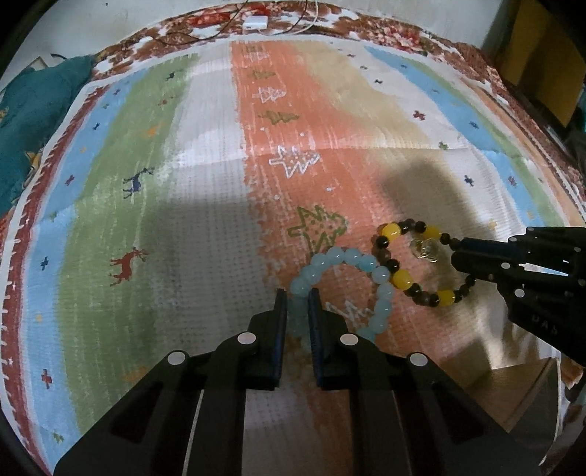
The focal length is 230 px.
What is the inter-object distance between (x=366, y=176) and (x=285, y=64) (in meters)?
0.266

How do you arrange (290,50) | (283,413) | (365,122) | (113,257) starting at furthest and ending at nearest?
1. (290,50)
2. (365,122)
3. (113,257)
4. (283,413)

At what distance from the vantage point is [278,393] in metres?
0.103

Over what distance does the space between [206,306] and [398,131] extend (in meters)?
0.256

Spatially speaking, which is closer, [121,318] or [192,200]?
[121,318]

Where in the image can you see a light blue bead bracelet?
[351,255]

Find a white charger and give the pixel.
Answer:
[255, 23]

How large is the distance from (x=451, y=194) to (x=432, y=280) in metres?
0.100

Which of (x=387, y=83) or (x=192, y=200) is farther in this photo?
(x=387, y=83)

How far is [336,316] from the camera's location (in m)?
0.094

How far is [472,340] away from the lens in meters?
0.119

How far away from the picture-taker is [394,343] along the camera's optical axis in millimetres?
119

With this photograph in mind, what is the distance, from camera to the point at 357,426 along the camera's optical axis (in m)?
0.042

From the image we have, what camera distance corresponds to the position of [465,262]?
0.124 metres

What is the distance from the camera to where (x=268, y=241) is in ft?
0.481

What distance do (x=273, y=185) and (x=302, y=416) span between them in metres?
0.157

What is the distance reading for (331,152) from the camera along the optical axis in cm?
19.0

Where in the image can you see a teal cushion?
(31,116)

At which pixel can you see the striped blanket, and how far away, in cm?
(175,190), 16.1 cm

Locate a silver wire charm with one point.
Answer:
(423, 249)

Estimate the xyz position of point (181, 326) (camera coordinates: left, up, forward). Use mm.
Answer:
(66, -52, 116)

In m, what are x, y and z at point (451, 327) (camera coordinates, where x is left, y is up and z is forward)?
(-0.113, -0.064, 0.124)
